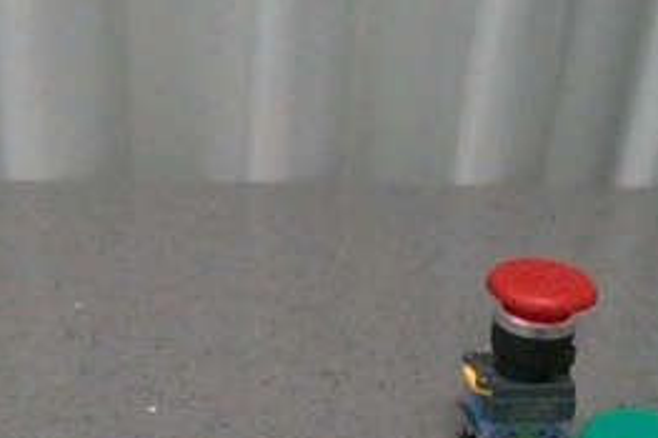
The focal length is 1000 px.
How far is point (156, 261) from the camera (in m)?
0.548
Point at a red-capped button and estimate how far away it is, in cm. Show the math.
Location: (536, 291)
Endpoints: (489, 291), (596, 291)
Size in the image = 596 - 489 = 107 px
True size ~ 3.7 cm
Distance = focal length * true size / size in the image = 1000 * 3.7 / 107 = 34.6 cm
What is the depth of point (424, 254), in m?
0.565
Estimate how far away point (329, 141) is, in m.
0.660
